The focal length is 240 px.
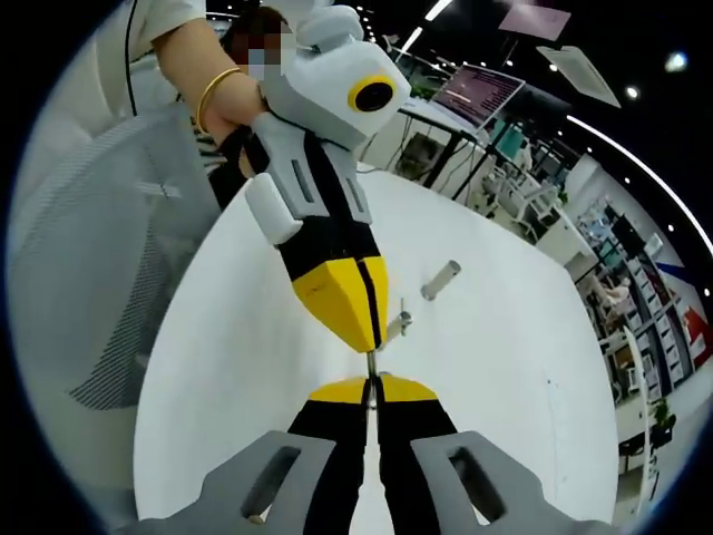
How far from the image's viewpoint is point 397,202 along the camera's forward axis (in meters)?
0.455

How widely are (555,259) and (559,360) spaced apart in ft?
10.398

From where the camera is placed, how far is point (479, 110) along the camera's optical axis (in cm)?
49.8

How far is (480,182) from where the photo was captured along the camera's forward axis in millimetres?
2108

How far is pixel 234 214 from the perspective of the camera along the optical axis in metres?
0.277

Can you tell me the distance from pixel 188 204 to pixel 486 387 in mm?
459

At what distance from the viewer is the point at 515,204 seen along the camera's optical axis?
193.4 cm

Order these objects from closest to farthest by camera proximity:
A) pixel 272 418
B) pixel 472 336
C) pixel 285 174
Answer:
pixel 285 174 → pixel 272 418 → pixel 472 336

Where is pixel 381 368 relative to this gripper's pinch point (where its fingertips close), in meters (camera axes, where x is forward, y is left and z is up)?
(0.105, -0.011, -0.037)

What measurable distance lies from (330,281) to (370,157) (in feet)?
6.916

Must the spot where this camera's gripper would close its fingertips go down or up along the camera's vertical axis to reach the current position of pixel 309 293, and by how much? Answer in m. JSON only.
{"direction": "up", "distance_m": 0.053}

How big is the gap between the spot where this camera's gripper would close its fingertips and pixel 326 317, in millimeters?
54

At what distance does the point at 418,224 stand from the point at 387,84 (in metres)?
0.349

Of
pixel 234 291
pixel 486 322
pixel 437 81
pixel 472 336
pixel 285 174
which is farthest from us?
pixel 437 81

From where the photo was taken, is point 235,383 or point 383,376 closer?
point 383,376

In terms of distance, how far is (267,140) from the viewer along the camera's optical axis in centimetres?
9.0

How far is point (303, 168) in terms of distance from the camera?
104mm

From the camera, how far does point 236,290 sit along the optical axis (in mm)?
219

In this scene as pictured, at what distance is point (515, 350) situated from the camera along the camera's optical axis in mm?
327

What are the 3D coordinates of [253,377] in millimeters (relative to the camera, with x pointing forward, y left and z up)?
(176, 100, -92)

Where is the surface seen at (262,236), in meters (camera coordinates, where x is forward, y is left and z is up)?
(0.274, 0.132, 0.045)

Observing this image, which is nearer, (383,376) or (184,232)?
(383,376)

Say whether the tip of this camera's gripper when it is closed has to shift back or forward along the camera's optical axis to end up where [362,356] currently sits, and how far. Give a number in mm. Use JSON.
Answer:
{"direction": "forward", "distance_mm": 107}

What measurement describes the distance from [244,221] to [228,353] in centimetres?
17.6

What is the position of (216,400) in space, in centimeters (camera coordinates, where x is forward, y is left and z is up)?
(14.8, 12.7, -10.8)

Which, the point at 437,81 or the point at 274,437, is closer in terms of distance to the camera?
the point at 274,437

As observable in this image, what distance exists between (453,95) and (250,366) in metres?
0.892
